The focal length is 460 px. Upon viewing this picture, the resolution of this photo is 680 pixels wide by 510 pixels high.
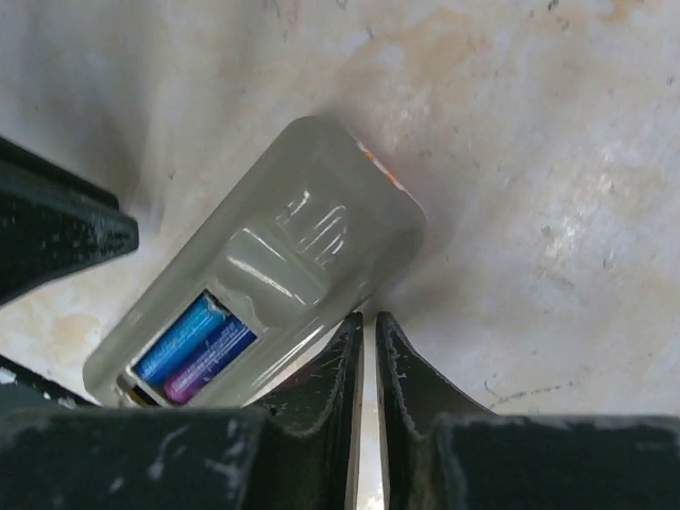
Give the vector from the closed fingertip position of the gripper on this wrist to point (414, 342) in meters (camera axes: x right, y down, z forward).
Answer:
(0.015, 0.007, 0.001)

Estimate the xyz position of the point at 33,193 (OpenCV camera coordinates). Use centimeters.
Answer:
(-7.5, -1.5, 12.0)

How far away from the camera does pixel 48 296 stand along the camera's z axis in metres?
0.183

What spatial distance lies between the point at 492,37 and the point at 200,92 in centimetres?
8.5

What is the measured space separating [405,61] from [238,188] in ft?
0.205

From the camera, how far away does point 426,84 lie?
124 mm

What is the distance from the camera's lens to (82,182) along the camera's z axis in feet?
0.479

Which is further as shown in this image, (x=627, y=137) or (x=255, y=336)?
(x=255, y=336)

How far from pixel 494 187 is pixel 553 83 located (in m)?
0.031

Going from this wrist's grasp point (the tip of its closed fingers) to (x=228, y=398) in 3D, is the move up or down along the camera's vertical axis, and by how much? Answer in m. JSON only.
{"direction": "down", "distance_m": 0.025}

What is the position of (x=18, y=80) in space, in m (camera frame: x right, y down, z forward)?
(-0.102, -0.056, 0.155)

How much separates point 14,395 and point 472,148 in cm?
21.0

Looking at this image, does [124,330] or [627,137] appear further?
[124,330]

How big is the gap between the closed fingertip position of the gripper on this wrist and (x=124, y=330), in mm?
87

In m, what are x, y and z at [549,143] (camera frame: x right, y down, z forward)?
(0.057, -0.030, 0.120)

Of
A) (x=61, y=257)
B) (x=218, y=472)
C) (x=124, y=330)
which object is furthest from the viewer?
(x=124, y=330)

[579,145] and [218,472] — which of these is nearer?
[218,472]

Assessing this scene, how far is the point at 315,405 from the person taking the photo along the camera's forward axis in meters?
0.077

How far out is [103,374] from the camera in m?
0.176

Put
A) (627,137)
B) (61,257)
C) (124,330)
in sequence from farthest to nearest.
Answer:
(124,330)
(61,257)
(627,137)

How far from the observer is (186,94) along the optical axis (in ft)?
0.467

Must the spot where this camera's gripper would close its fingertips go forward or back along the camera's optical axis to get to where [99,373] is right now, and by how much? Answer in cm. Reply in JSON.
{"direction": "forward", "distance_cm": 2.9}

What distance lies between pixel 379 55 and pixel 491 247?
2.46 inches

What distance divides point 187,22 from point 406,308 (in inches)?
4.18

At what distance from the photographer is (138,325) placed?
16.1cm

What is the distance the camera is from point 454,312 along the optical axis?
5.63 inches

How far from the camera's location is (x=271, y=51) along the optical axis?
0.432 ft
